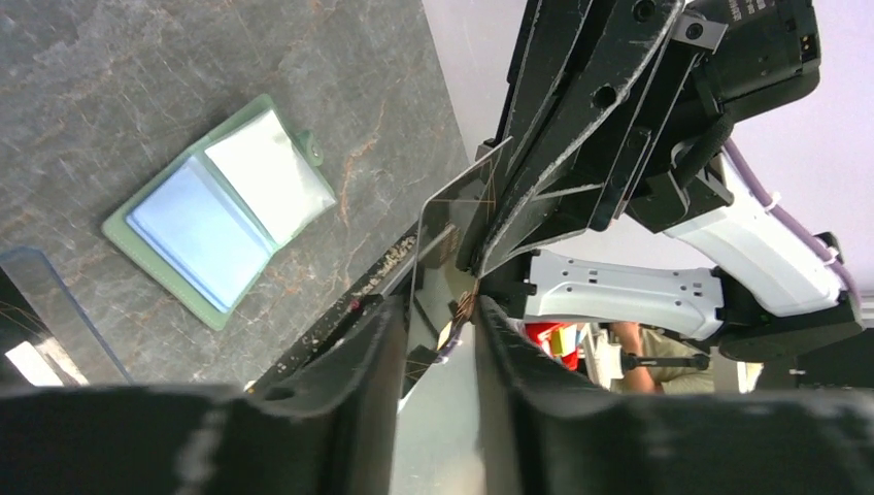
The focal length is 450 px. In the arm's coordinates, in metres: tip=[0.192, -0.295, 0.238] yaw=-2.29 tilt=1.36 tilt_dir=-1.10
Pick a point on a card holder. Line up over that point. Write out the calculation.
Card holder: pixel (210, 304)
Going straight down, the gripper lands at: (99, 330)
Gap right in the picture ≈ 0.065 m
Gap up in the picture ≈ 0.023 m
Picture right, in the arm's axes = (cos(yaw), sin(yaw)) = (cos(-2.29), sin(-2.29)) = (-0.659, -0.752)
Picture up, in the arm's axes = (-sin(yaw), cos(yaw)) = (0.752, -0.659)
Move = gap right × picture right + gap up × picture up = 0.065 × (-0.659, -0.752) + 0.023 × (0.752, -0.659) = (-0.026, -0.064) m
Target = tip + move = (0.192, -0.295) + (-0.026, -0.064) = (0.166, -0.359) m
Distance to move = √((-0.026)² + (-0.064)²) = 0.069 m
Already lined up (within 0.02 m)? 0.069 ≥ 0.02, so no
